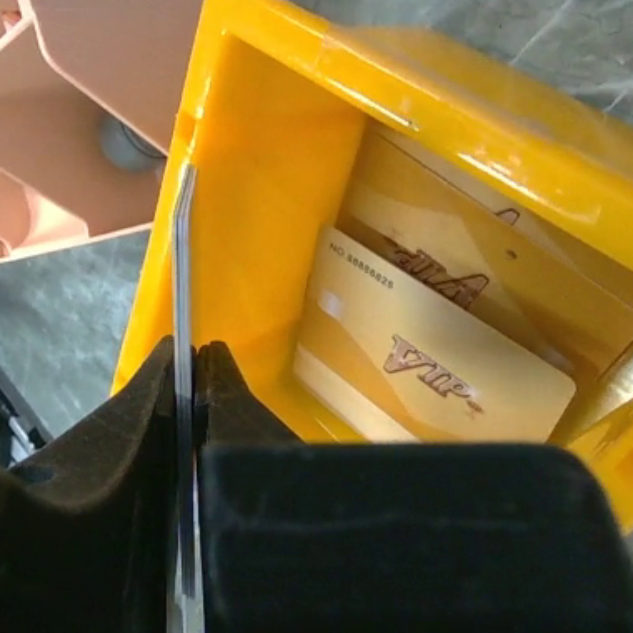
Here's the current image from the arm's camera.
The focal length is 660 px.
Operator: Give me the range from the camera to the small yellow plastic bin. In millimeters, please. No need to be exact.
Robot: 158 mm
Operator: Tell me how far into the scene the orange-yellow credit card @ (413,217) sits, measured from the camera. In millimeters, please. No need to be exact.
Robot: 186 mm
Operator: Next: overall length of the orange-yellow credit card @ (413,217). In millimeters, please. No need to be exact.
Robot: 85 mm
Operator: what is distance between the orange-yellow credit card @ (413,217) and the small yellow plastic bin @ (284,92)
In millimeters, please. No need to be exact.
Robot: 56 mm
